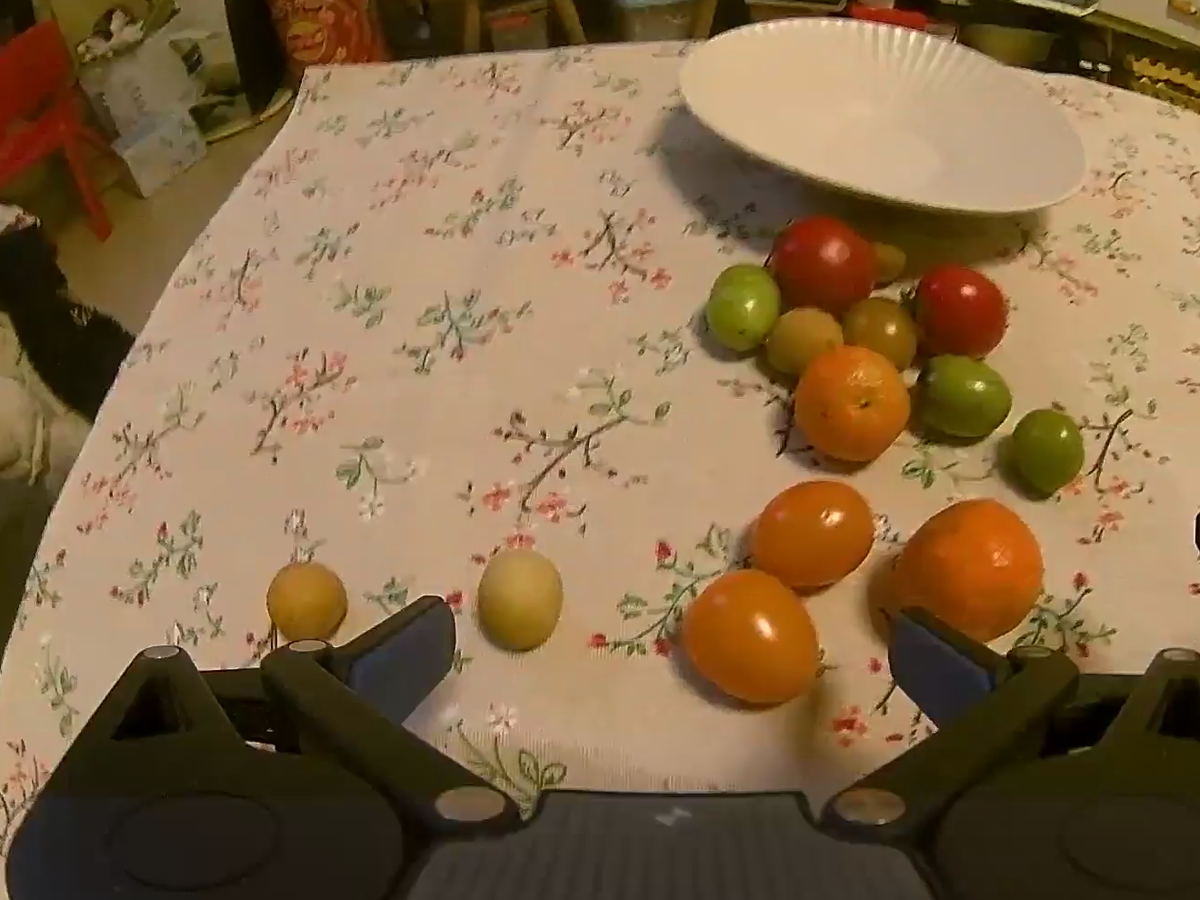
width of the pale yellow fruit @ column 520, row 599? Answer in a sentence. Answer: In reality, the pale yellow fruit @ column 520, row 599 is 2.4 cm wide.
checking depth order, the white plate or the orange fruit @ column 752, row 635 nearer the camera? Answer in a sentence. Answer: In this photo, of the white plate and the orange fruit @ column 752, row 635, the one closer to the camera is the orange fruit.
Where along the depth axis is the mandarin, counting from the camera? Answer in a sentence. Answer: The estimated depth of the mandarin from the camera is 16.1 cm.
